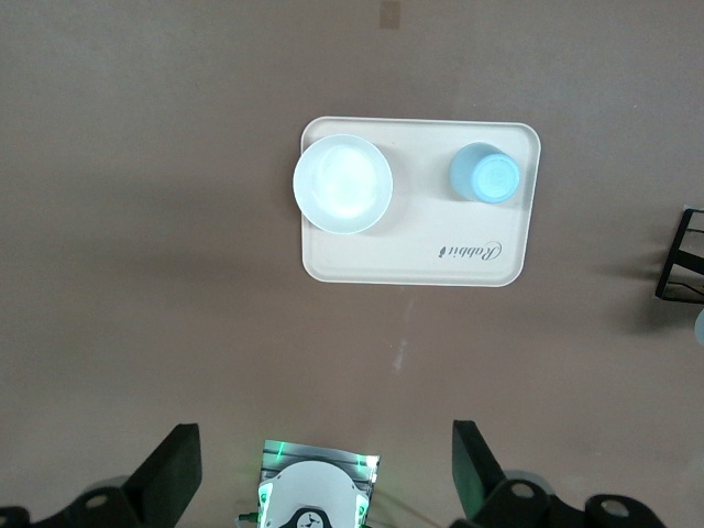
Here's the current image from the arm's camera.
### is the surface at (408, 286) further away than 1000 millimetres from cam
no

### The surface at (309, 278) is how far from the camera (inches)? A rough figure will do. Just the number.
24

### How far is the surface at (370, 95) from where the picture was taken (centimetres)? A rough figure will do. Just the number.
54

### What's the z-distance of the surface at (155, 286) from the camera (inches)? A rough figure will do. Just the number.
24

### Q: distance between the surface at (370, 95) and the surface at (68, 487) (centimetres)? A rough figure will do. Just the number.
82

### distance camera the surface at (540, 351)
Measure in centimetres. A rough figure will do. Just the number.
64

